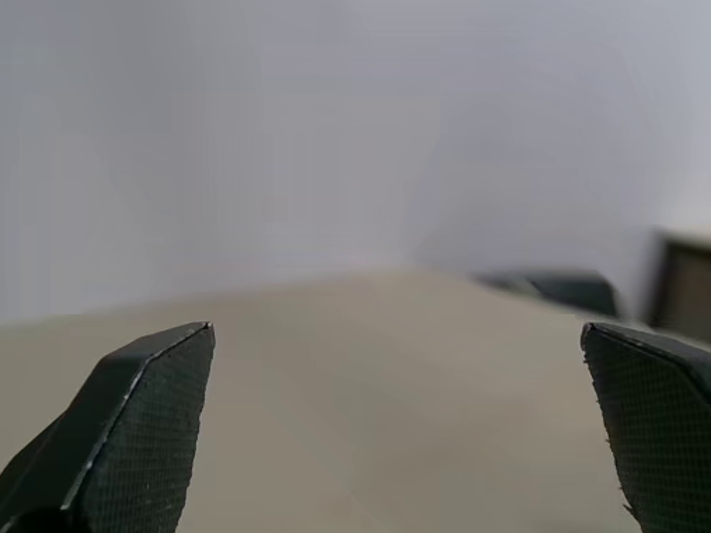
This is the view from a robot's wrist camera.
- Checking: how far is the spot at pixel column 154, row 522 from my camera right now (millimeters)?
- 72 mm.
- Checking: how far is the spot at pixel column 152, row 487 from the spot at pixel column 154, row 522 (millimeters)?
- 5 mm.
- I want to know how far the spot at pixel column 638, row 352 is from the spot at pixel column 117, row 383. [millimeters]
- 75 mm.
